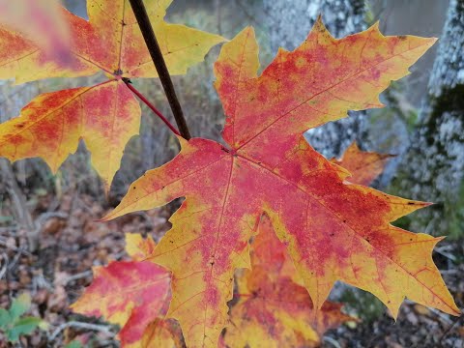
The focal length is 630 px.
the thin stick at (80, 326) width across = 0.7 cm
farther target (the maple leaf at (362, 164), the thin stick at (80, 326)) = The thin stick
